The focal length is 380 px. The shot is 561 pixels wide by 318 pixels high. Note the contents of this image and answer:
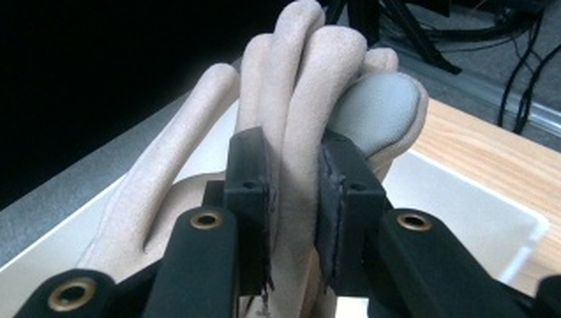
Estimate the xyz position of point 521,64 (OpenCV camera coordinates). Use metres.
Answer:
(0.783, -0.310, 1.301)

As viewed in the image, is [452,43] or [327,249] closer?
[327,249]

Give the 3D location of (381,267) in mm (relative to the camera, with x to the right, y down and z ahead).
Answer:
(19, 20, 74)

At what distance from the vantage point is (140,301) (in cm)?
6.6

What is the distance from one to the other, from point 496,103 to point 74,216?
1.284m

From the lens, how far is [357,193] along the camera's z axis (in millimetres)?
75

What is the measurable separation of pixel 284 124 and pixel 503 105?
131.6 cm

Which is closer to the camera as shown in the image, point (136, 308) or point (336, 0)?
point (136, 308)

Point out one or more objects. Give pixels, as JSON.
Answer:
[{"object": "gloves", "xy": [300, 66]}]

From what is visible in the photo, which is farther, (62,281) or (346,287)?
(346,287)

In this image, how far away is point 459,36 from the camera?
141.7 cm

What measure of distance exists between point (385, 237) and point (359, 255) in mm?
11

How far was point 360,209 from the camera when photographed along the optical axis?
0.076 metres

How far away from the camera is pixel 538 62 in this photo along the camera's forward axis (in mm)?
1293

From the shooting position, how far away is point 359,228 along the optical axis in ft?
0.256

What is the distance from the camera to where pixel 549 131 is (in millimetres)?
1138

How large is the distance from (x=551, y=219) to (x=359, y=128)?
309 mm

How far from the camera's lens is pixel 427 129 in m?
0.418
